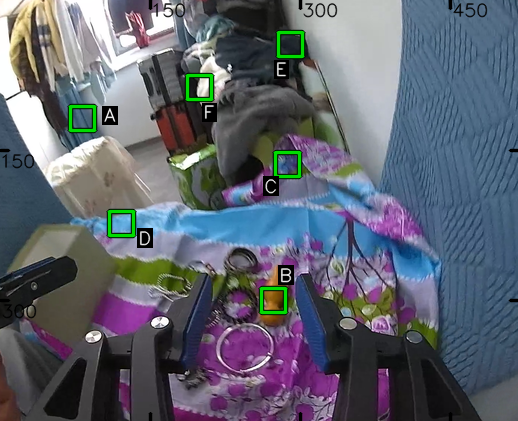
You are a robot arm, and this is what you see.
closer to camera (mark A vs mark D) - Mark D.
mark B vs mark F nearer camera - Mark B.
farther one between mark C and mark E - Mark E.
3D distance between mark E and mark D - 92.4cm.
